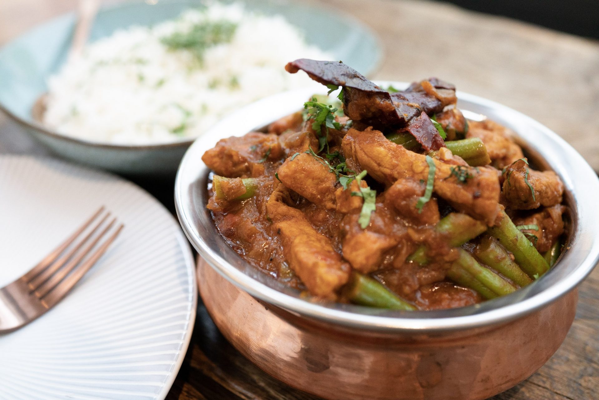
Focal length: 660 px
Question: If you measured the curry dish with a tape, what would you get along its longest side?
Answer: 10.9 cm

Question: Which one's nearer, the curry dish or the fork tine seen at 63,258?
Answer: The curry dish

